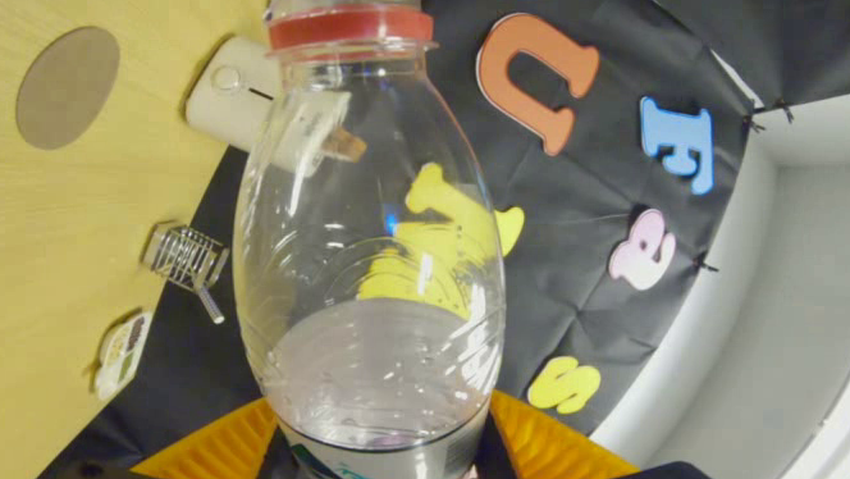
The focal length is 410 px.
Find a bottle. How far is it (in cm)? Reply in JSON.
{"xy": [365, 250], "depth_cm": 8.2}
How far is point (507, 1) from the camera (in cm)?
63.1
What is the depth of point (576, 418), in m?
0.892
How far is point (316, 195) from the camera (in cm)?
8.1
